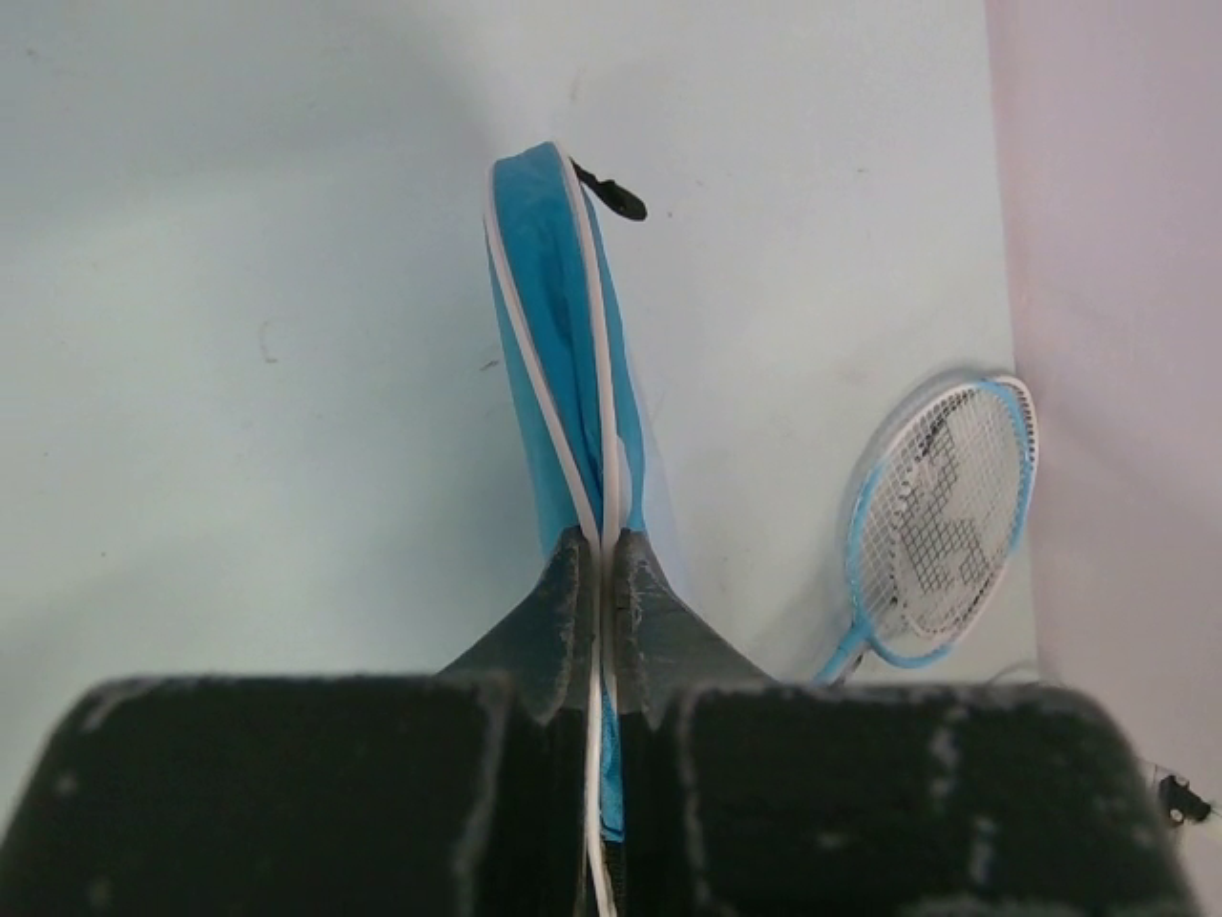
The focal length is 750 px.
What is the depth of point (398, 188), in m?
0.296
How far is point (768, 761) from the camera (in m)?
0.033
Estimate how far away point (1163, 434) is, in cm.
58.5
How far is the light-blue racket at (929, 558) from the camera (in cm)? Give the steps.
Actual size ≈ 23.2 cm
Edge pixels: (906, 668), (966, 382)
Size in the image = √((966 - 906)² + (668 - 382)²) = 292 px
Distance = focal length × actual size / size in the image = 750 × 23.2 / 292 = 59.6 cm
